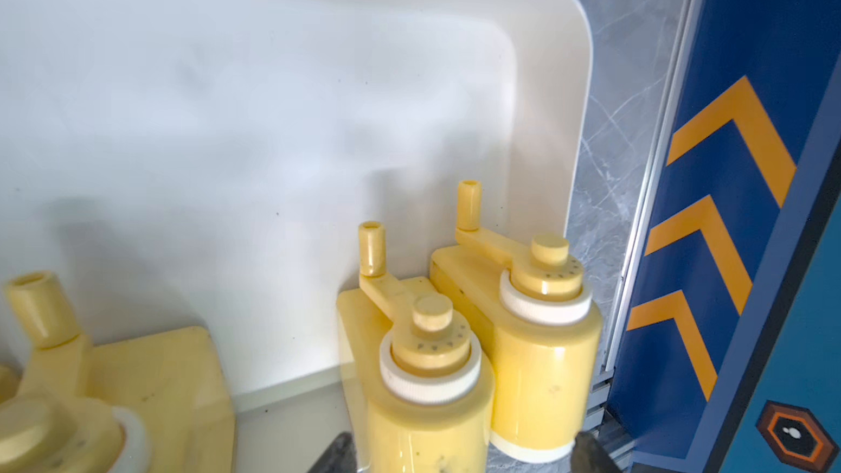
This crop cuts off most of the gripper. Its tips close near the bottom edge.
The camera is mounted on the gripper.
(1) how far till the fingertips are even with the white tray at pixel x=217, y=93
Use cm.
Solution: 7.2cm.
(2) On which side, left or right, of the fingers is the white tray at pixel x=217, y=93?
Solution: Left.
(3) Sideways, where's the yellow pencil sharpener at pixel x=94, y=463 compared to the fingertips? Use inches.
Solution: Left by 3.4in.
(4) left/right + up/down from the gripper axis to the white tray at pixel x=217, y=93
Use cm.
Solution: Left by 8.7cm; up by 7.5cm.
